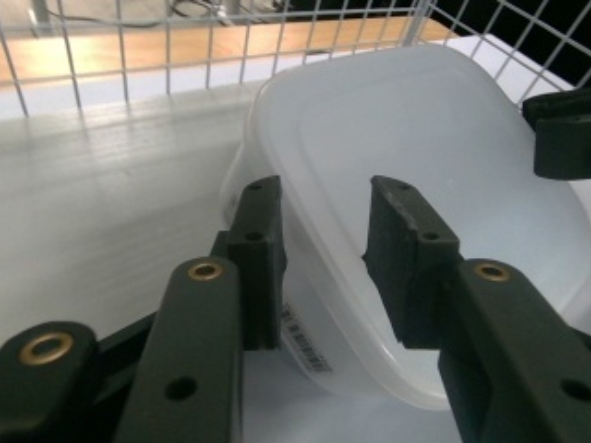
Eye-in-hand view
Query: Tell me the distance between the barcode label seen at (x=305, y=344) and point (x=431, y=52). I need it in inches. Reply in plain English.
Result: The barcode label seen at (x=305, y=344) and point (x=431, y=52) are 5.3 in apart.
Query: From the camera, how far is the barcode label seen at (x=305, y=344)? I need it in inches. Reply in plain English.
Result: In this image, the depth of the barcode label seen at (x=305, y=344) is roughly 5.6 in.
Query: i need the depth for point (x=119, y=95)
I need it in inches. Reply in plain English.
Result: Measured from the camera, point (x=119, y=95) is 9.9 in away.
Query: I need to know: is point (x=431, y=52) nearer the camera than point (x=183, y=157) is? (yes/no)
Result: yes
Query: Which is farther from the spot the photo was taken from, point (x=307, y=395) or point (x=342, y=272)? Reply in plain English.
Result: Ranking point (x=307, y=395) and point (x=342, y=272) by depth, the farther comes out as point (x=307, y=395).
